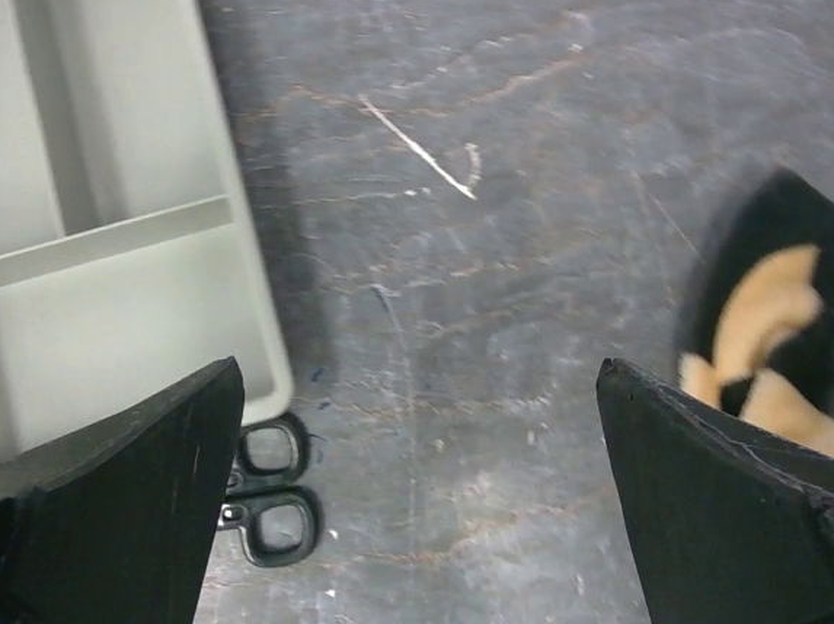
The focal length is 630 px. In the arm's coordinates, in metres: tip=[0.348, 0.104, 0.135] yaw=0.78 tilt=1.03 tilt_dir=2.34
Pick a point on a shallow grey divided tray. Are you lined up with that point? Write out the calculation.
Shallow grey divided tray: at (70, 269)
Where the gripper would land if it went straight down: (416, 379)
Gap right in the picture ≈ -0.152 m
Gap up in the picture ≈ 0.048 m
Picture right, in the arm's axes = (cos(yaw), sin(yaw)) = (cos(0.78), sin(0.78)) = (0.711, 0.703)
Picture up, in the arm's axes = (-sin(yaw), cos(yaw)) = (-0.703, 0.711)
Move = gap right × picture right + gap up × picture up = -0.152 × (0.711, 0.703) + 0.048 × (-0.703, 0.711) = (-0.142, -0.073) m
Target = tip + move = (0.348, 0.104) + (-0.142, -0.073) = (0.206, 0.031) m
Distance to move = √((-0.142)² + (-0.073)²) = 0.160 m
Lined up (within 0.02 m)? 0.160 ≥ 0.02, so no
